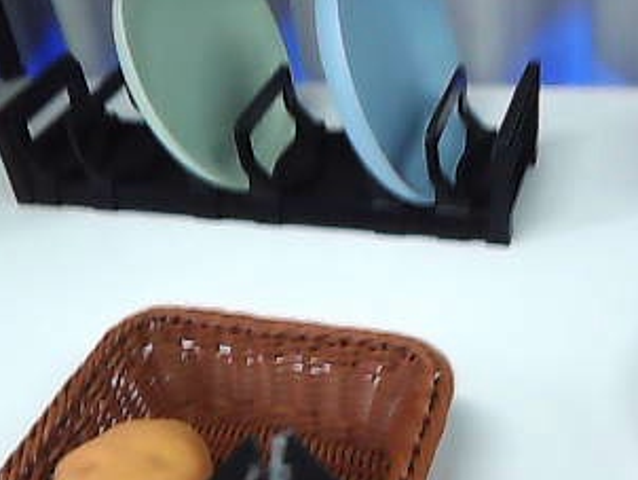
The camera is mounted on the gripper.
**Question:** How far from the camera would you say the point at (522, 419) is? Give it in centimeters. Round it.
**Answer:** Somewhere near 51 centimeters.

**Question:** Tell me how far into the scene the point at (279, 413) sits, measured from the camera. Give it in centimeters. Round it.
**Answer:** Depth: 51 centimeters.

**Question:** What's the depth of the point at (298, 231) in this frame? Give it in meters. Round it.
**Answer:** It's 0.68 meters away.

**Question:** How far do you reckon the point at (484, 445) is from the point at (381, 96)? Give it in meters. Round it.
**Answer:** The distance is about 0.25 meters.

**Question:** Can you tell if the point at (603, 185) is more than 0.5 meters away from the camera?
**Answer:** Yes

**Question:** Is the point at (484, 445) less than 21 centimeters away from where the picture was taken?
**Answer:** No

